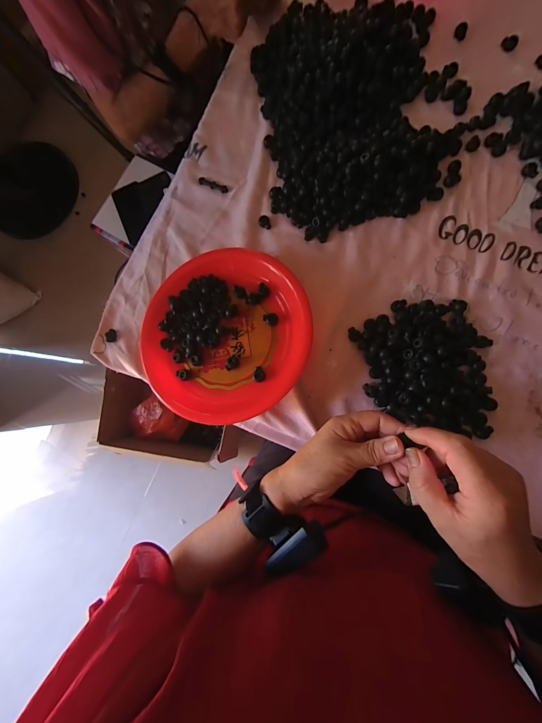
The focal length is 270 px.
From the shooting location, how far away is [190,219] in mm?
460

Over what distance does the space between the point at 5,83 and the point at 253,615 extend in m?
1.690

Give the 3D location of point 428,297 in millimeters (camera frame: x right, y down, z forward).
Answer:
(236, -96, 403)

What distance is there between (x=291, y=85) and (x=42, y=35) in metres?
0.434

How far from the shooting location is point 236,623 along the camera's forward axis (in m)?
0.215

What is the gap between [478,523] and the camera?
20.4cm

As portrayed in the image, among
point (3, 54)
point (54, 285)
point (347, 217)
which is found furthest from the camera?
point (54, 285)

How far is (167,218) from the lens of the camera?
46.4 centimetres

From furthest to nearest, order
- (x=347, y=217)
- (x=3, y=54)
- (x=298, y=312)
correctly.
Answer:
1. (x=3, y=54)
2. (x=347, y=217)
3. (x=298, y=312)

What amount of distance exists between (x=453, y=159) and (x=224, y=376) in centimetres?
48.7

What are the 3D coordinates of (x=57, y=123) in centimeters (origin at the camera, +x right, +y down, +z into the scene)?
(-83.5, -93.4, 105.5)

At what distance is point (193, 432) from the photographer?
2.854ft

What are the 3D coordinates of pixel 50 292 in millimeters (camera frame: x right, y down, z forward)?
(-1057, -330, 1288)

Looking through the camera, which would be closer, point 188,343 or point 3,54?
point 188,343

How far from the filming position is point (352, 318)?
1.352ft

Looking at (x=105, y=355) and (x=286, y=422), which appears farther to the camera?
(x=105, y=355)

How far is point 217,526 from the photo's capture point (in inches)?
11.70

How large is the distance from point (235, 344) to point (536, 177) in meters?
0.510

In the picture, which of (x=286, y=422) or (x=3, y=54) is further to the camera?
(x=3, y=54)

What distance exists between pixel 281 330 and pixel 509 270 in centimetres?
34.3

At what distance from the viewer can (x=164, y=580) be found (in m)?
0.285

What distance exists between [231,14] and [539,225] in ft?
1.909

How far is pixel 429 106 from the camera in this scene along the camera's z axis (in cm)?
43.3
